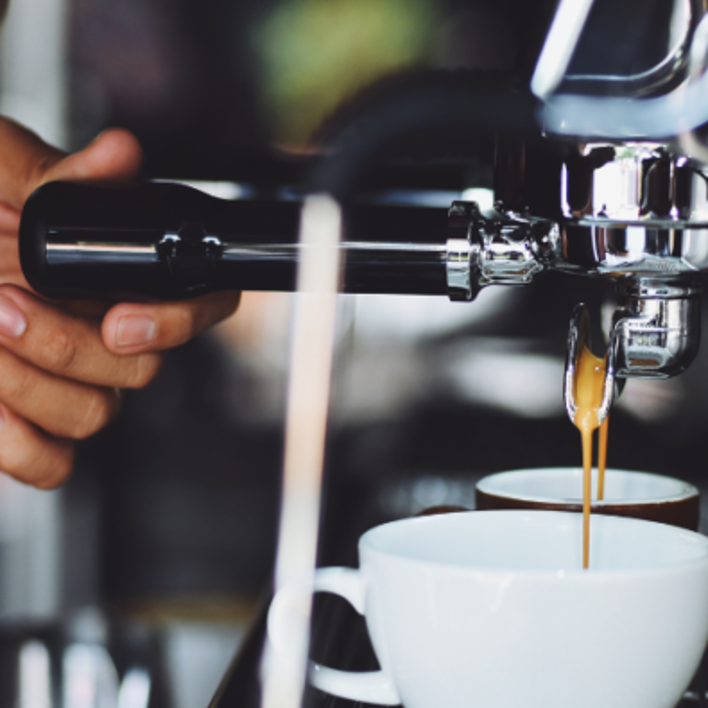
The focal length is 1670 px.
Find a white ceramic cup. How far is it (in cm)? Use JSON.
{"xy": [527, 631], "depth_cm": 43.0}
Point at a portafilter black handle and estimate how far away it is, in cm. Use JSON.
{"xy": [214, 242], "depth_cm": 50.4}
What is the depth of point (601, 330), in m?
0.512
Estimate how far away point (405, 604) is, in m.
0.446
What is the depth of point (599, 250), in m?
0.467
